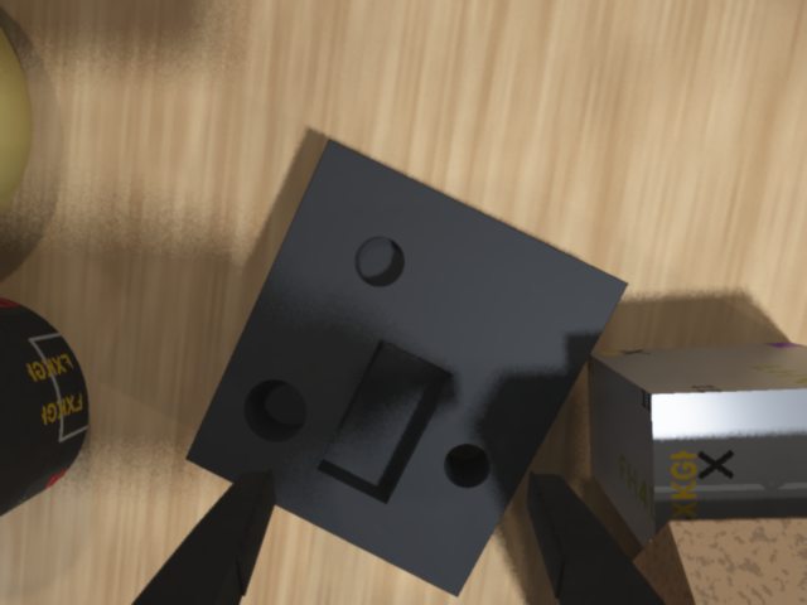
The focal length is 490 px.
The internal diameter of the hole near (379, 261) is 1.6 cm.
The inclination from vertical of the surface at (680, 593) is 0°.
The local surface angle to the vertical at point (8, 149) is 18°.
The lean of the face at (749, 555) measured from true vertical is 43°.
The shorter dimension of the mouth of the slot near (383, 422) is 2.6 cm.
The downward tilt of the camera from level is 83°.
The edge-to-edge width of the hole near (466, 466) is 1.5 cm.
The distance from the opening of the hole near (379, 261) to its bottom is 0.9 cm.
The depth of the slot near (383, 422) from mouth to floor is 0.9 cm.
